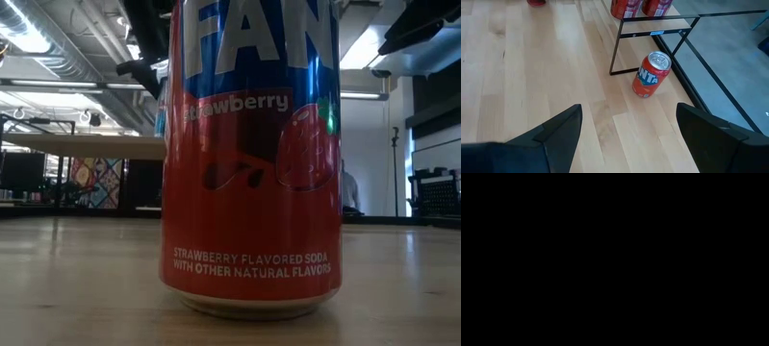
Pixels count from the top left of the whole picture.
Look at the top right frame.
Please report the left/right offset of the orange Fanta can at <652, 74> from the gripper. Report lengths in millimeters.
right: 72 millimeters
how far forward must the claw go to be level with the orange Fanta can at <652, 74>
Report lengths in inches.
9.3 inches
